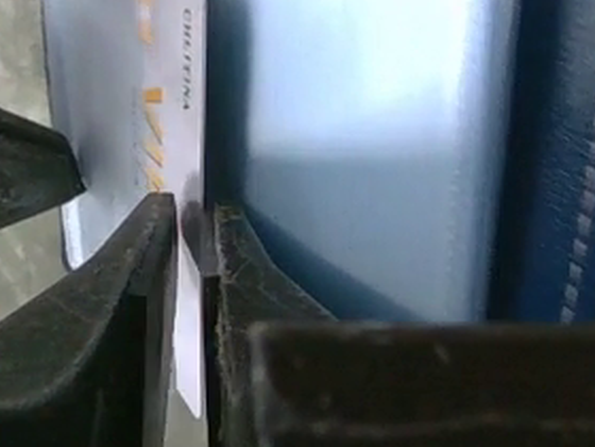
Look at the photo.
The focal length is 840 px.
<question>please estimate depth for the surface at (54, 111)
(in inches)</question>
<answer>8.1 in.</answer>
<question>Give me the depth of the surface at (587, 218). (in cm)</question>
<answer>9.9 cm.</answer>
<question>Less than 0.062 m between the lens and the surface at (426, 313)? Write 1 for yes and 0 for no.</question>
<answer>0</answer>
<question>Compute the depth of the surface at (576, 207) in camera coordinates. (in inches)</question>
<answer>3.9 in.</answer>
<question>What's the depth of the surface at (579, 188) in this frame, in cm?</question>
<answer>9.9 cm.</answer>
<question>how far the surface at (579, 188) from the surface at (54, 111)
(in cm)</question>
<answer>14.3 cm.</answer>
